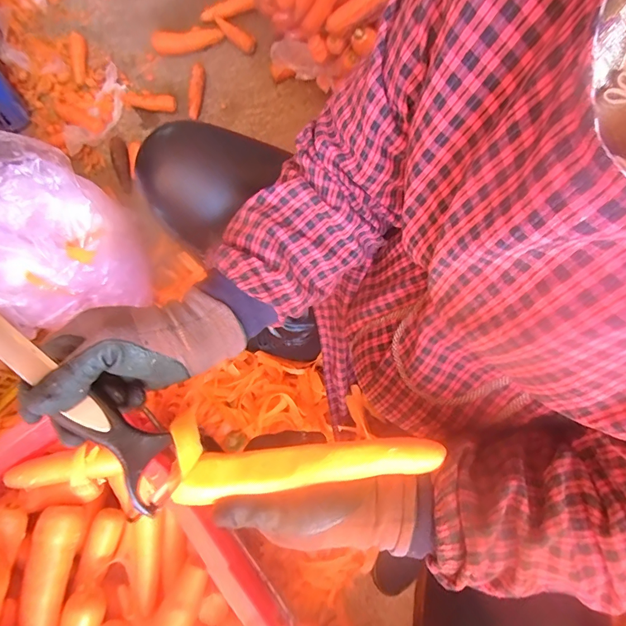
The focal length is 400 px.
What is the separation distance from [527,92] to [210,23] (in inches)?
48.61

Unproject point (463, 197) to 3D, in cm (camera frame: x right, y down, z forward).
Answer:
(8.2, -6.3, 21.7)

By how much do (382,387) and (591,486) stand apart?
0.596ft

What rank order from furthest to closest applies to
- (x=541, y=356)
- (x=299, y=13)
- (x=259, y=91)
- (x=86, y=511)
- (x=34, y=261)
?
1. (x=259, y=91)
2. (x=299, y=13)
3. (x=34, y=261)
4. (x=86, y=511)
5. (x=541, y=356)

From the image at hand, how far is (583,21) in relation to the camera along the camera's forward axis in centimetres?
15.7

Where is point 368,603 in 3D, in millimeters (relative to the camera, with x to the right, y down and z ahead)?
(93, 484, 664)

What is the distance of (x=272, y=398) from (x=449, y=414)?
0.371 metres

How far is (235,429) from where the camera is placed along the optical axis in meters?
0.702

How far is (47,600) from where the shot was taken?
462 millimetres

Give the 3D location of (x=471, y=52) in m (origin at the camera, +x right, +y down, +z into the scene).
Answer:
(0.081, -0.134, 0.205)

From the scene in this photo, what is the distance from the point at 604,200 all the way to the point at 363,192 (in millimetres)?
212

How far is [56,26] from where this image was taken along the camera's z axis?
49.35 inches

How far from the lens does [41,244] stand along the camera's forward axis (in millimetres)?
575

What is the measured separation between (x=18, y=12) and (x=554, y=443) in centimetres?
170.2

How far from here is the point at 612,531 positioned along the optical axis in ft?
0.849

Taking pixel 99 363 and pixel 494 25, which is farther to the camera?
pixel 99 363

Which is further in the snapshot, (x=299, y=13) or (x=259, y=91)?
(x=259, y=91)

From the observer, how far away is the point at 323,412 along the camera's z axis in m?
0.690

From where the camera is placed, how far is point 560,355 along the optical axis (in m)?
0.211

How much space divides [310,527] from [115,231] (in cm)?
54.2

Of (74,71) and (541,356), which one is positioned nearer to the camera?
(541,356)

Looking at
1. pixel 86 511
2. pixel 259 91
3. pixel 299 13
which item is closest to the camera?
pixel 86 511

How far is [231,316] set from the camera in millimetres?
321
